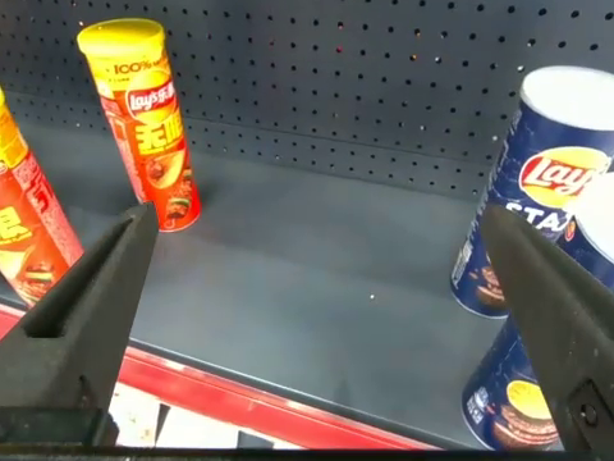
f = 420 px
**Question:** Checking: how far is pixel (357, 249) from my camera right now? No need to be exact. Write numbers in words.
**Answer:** forty-six centimetres

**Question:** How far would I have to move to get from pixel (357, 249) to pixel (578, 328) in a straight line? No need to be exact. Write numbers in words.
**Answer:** thirty-eight centimetres

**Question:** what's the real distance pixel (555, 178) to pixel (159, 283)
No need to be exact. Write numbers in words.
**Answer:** thirty-five centimetres

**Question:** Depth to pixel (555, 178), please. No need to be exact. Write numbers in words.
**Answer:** twenty-nine centimetres

